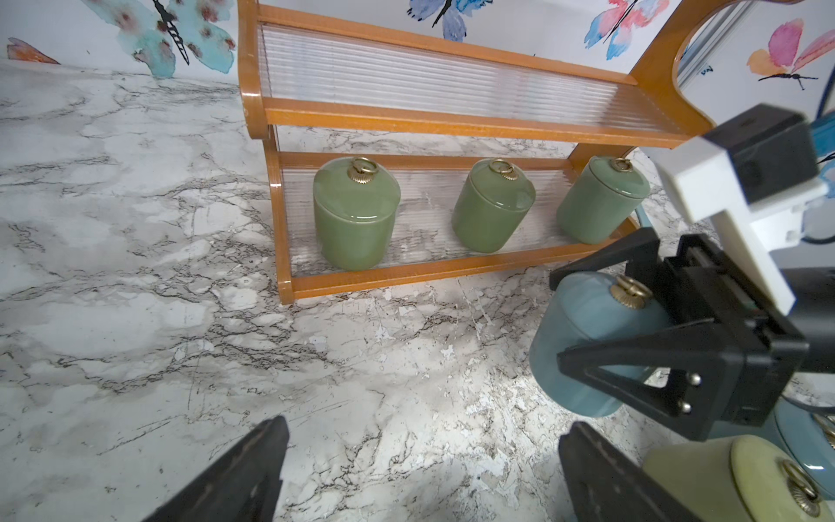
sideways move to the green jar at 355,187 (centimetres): left by 5
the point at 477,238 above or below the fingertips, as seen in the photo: above
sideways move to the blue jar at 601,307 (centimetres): right by 12
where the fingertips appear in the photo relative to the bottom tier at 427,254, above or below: below
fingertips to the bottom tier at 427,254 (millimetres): 264
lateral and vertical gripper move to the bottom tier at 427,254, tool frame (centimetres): right by 1, down by 6
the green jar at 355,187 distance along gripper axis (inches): 7
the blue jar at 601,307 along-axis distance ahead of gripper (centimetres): 9
